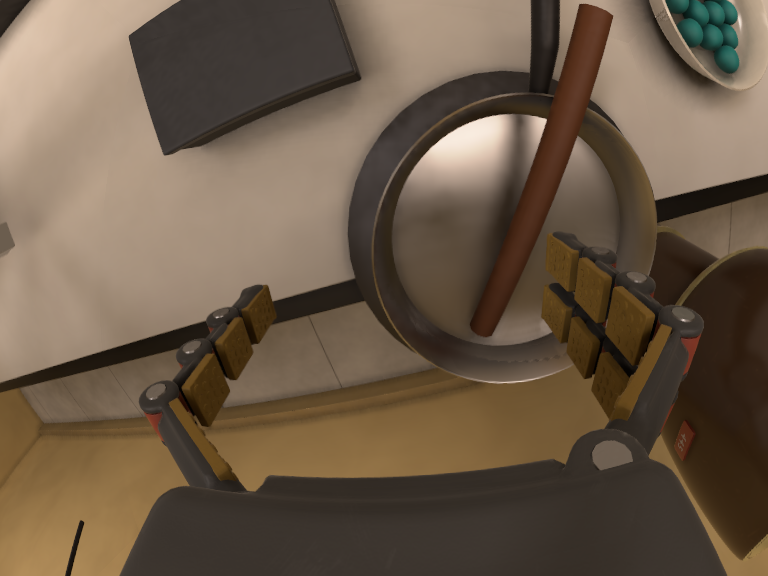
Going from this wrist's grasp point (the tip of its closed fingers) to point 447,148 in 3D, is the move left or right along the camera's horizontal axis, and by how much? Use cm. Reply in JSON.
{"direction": "right", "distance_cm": 3.8}

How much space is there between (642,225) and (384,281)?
0.746ft

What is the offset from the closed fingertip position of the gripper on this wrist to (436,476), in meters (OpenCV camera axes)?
(-0.002, 0.031, -0.115)

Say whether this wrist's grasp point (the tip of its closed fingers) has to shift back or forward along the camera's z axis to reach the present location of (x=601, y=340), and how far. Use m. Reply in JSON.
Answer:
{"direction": "back", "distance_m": 0.050}

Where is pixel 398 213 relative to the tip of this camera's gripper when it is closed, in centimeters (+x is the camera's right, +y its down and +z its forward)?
(0.1, -6.0, 11.8)

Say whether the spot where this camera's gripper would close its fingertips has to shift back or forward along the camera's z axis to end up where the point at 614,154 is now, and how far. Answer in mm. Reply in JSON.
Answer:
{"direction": "forward", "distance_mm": 67}

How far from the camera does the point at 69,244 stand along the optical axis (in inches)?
13.17

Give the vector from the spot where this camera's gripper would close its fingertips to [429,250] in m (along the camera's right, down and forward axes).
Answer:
(0.027, -0.031, 0.130)

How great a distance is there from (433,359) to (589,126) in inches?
8.97

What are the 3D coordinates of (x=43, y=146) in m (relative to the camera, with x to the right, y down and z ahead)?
(-0.419, -0.174, 0.280)

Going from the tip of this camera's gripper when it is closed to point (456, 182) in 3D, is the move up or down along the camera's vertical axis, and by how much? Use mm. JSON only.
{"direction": "up", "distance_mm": 83}

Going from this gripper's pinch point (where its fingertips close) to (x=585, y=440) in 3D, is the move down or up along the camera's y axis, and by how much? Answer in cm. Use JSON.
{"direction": "down", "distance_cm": 2.6}

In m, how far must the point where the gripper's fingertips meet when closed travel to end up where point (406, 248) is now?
0.135

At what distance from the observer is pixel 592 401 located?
98.5cm

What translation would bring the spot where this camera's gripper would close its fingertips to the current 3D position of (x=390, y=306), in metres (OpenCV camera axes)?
(-0.006, 0.014, 0.114)

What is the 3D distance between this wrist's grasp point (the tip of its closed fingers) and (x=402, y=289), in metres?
0.143

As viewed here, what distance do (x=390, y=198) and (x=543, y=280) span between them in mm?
160

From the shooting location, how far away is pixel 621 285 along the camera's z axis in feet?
0.332

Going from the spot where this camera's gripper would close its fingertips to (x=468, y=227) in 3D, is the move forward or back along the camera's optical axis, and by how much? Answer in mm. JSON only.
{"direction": "forward", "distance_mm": 121}

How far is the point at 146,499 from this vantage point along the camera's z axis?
3.568 ft
